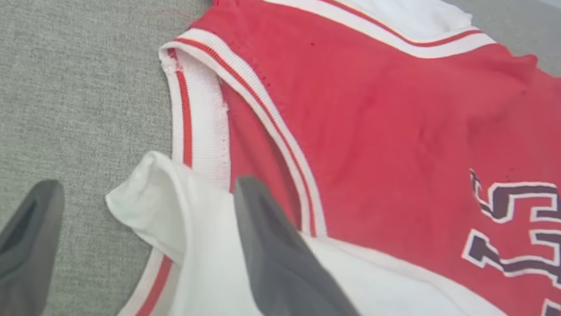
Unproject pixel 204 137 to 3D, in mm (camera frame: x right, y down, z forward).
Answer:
(-31, -9, 180)

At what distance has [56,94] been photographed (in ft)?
0.524

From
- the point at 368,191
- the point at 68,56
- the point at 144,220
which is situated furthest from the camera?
the point at 368,191

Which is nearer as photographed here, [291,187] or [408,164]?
[291,187]

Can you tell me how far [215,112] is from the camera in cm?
18.9

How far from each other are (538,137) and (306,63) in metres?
0.151

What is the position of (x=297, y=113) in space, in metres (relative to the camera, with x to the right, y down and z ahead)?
(0.007, -0.020, 0.206)

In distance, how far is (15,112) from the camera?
0.484ft

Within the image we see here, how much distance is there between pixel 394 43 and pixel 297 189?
12.5 centimetres

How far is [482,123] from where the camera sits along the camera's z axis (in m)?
0.266

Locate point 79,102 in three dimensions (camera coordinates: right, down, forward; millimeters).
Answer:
(-79, -23, 163)

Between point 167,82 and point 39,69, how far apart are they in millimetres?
55

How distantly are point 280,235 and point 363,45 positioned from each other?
0.182 meters

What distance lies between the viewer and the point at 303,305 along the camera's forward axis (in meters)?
0.076

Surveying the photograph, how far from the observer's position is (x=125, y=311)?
133 mm

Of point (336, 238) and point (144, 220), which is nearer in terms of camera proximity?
point (144, 220)

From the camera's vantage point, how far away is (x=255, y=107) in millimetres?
190

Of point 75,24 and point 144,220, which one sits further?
point 75,24

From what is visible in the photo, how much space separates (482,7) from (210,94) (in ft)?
0.888

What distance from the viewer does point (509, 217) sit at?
237 millimetres

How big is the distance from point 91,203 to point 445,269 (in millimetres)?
142

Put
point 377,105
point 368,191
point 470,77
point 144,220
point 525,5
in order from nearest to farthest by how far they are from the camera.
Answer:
point 144,220 → point 368,191 → point 377,105 → point 470,77 → point 525,5

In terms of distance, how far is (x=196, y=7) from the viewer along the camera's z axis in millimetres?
225
